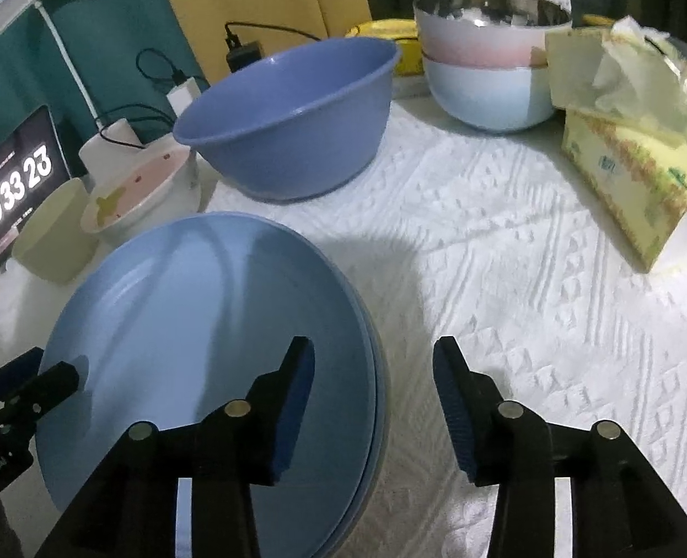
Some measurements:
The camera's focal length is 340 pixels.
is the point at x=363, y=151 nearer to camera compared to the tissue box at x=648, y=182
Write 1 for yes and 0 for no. 0
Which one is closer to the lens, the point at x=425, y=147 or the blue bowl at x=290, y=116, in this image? The blue bowl at x=290, y=116, I think.
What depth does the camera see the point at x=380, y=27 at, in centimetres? Around 29.4 cm.
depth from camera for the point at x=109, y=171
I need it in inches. Close to 14.4 in.
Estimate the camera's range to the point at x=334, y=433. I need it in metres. It's about 0.122 m away.
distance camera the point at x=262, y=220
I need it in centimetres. Its depth is about 16.5 cm.
